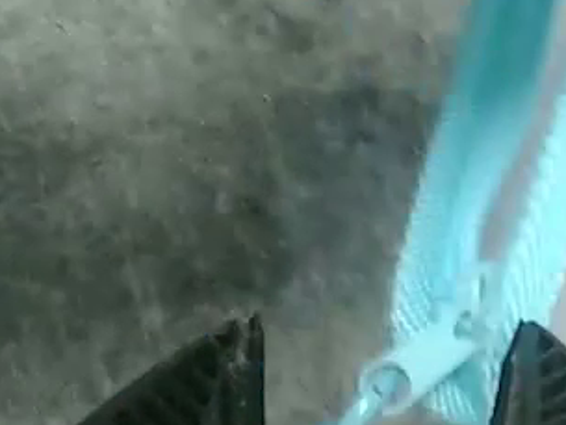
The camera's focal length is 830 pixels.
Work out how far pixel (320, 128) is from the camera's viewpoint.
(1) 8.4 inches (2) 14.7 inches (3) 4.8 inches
1
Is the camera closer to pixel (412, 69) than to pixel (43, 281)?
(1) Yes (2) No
2
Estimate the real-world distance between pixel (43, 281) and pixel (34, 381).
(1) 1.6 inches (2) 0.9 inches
2
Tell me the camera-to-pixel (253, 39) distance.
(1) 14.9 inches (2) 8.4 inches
2
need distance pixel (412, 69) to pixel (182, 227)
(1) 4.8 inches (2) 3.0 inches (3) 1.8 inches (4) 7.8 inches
2
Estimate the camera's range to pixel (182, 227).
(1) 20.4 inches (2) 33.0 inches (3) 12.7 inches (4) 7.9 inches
4
